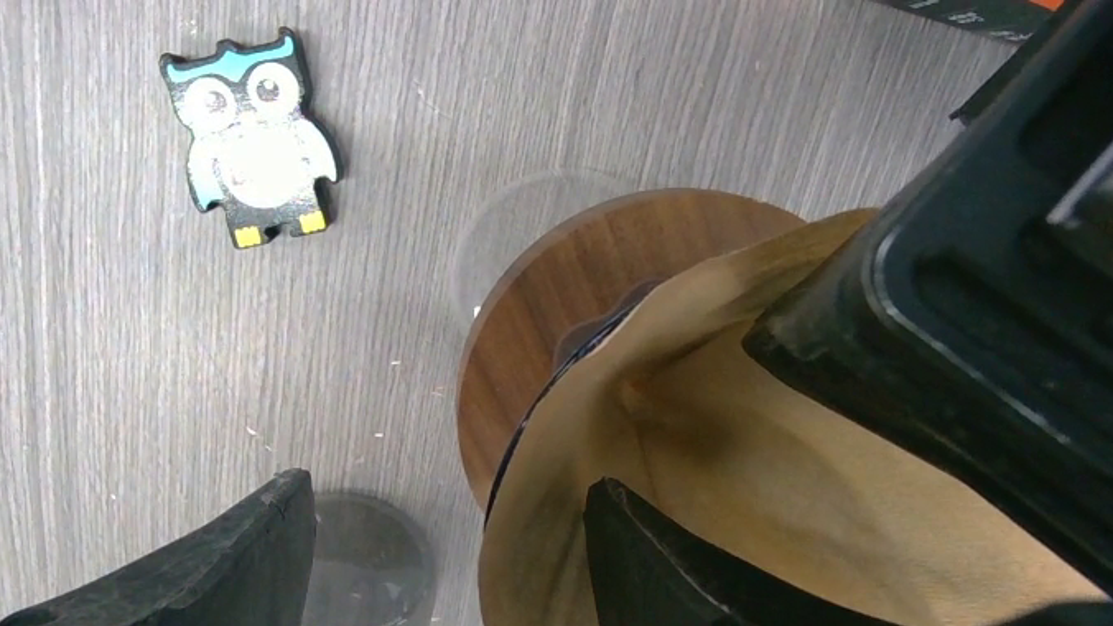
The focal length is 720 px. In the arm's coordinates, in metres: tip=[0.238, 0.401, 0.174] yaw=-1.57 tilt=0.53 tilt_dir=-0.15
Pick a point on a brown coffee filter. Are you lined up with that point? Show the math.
Brown coffee filter: at (667, 415)
Going straight down, the gripper lands at: (420, 317)
Offset right in the picture ~ 0.046 m
Offset up in the picture ~ 0.015 m (measured in the arm's xy plane; from this camera angle, the point appears below the landing spot)
Picture right, in the arm's axes = (cos(yaw), sin(yaw)) = (cos(-1.57), sin(-1.57)) = (0.001, -1.000)
Picture up, in the arm's axes = (-sin(yaw), cos(yaw)) = (1.000, 0.001)
Move = offset right * picture right + offset up * picture up = 0.046 * (0.001, -1.000) + 0.015 * (1.000, 0.001) = (0.015, -0.046) m
Goal = tip + move = (0.238, 0.401) + (0.015, -0.046) = (0.253, 0.355) m
Distance to move = sqrt(0.015**2 + (-0.046)**2) = 0.048 m
Lined up (within 0.02 m)? 0.048 >= 0.02, so no
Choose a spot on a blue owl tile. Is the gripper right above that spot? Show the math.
Blue owl tile: at (259, 149)
Going straight down, the gripper lands at: (420, 317)
Offset right in the picture ~ -0.058 m
Offset up in the picture ~ 0.067 m
Picture right, in the arm's axes = (cos(yaw), sin(yaw)) = (cos(-1.57), sin(-1.57)) = (0.001, -1.000)
Picture up, in the arm's axes = (-sin(yaw), cos(yaw)) = (1.000, 0.001)
Move = offset right * picture right + offset up * picture up = -0.058 * (0.001, -1.000) + 0.067 * (1.000, 0.001) = (0.067, 0.058) m
Goal = tip + move = (0.238, 0.401) + (0.067, 0.058) = (0.305, 0.459) m
Distance to move = sqrt(0.067**2 + 0.058**2) = 0.089 m
Lined up (within 0.02 m)? 0.089 >= 0.02, so no
